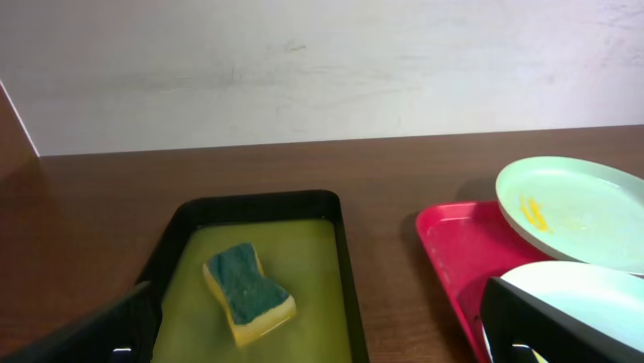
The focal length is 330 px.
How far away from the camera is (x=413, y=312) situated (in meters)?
0.29

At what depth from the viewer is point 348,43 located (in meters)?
0.54

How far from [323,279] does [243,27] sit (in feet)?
1.37

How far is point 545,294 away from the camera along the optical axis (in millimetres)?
288

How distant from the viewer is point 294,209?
0.40m

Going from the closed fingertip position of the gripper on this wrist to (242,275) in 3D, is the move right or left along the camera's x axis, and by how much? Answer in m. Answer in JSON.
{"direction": "left", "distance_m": 0.071}

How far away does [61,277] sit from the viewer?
34.2 centimetres

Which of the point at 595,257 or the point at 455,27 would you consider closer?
the point at 595,257

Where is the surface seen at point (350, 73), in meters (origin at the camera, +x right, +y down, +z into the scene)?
(0.048, -0.188, 0.561)

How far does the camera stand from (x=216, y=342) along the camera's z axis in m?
0.27

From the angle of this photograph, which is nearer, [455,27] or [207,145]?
[455,27]

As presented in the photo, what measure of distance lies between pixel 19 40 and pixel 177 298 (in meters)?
0.53

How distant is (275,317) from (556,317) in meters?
0.23

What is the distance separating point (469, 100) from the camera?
0.59m

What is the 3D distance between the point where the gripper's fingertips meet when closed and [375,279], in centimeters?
23.9

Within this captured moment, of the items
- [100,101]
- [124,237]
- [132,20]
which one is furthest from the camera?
[100,101]

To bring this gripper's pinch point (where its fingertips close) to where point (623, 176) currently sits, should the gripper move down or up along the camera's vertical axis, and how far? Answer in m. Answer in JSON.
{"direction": "up", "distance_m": 0.041}

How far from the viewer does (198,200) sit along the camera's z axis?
0.39 meters

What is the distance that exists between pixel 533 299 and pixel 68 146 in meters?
0.76

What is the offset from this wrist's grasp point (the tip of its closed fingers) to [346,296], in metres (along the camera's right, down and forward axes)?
(0.022, 0.067, 0.194)

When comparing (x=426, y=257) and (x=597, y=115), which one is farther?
(x=597, y=115)

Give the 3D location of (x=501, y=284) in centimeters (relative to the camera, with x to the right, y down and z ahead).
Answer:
(4.8, 2.7, 8.6)

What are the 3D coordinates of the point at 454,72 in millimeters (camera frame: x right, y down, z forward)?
(228, -191, 563)

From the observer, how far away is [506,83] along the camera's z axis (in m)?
0.58

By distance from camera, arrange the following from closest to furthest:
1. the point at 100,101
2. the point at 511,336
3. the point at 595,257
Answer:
the point at 511,336 → the point at 595,257 → the point at 100,101

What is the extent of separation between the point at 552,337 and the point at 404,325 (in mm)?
227

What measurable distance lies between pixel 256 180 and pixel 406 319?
0.31 metres
